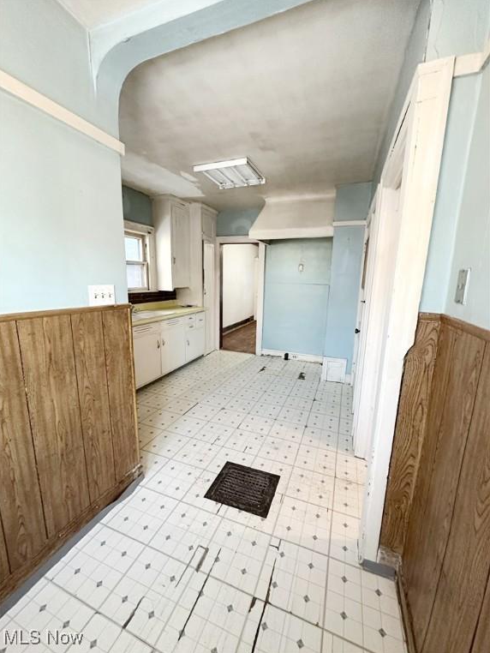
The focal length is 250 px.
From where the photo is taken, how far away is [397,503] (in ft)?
3.88

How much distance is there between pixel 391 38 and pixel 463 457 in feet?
6.18

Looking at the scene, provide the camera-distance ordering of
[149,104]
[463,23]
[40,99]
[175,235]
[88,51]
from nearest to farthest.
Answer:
[463,23], [40,99], [88,51], [149,104], [175,235]

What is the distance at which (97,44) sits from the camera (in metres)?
1.24

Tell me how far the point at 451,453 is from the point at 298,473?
49.8 inches

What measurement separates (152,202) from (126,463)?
3.42 meters

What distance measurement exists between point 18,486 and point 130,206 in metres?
3.29

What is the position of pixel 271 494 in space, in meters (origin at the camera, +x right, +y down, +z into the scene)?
(0.17, 1.11, 1.69)

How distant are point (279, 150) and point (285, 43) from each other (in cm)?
104

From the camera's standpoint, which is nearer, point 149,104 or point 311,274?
point 149,104

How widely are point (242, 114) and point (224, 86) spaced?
277 mm

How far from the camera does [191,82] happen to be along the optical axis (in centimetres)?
158

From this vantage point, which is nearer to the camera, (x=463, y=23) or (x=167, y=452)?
(x=463, y=23)

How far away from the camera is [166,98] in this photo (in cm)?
172

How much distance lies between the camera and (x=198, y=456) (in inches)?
79.1

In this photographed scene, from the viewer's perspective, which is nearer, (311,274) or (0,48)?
(0,48)

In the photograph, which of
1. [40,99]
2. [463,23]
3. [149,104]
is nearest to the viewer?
[463,23]

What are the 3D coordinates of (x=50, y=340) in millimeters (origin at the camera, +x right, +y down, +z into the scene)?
(-905, 66, 1182)

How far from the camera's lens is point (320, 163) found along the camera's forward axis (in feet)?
8.46

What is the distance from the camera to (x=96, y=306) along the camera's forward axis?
138 centimetres

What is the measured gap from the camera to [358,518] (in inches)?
60.9

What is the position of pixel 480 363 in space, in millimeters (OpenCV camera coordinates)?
(665, 105, 723)

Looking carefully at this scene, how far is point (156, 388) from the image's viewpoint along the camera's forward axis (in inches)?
126
